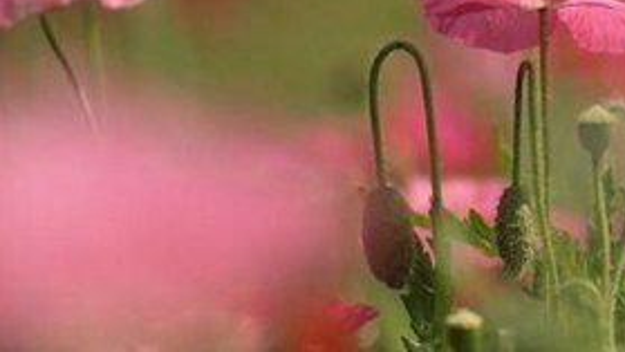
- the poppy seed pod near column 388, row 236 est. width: 1.0 centimetres
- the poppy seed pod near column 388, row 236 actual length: 2.0 centimetres
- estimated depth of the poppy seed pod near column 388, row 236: 70.3 centimetres
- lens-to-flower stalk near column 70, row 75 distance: 74.9 centimetres
